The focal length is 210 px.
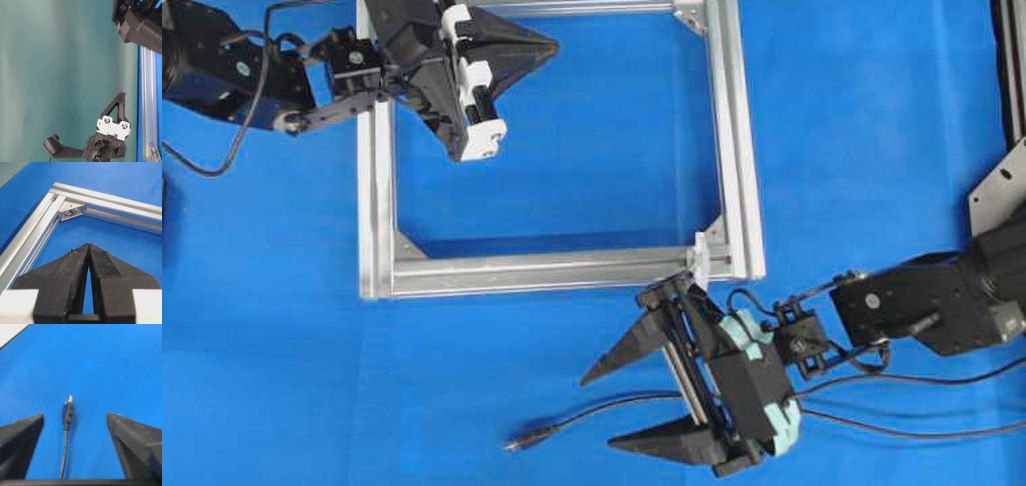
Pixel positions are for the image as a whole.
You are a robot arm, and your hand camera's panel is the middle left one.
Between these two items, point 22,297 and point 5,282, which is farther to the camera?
point 5,282

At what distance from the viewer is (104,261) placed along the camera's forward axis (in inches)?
4.00

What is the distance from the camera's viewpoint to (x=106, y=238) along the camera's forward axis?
30.5 cm

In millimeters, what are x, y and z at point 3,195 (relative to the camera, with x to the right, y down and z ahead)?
(-128, -80, 357)

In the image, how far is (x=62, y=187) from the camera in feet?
1.100

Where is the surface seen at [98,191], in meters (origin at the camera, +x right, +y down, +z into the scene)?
(0.031, -0.090, 0.376)

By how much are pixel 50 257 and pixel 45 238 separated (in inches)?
1.08

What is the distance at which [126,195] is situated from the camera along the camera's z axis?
1.223ft

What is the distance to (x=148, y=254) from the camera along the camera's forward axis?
0.289m

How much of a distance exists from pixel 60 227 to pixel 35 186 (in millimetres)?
112

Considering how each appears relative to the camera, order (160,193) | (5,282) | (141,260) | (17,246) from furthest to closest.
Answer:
(160,193)
(141,260)
(17,246)
(5,282)

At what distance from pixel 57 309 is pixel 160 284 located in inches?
8.89

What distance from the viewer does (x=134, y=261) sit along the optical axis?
0.281 meters

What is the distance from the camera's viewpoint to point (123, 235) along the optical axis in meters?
0.310

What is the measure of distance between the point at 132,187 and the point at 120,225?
0.107 meters

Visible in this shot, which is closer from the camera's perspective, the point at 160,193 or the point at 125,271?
the point at 125,271

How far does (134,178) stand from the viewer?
0.410 m

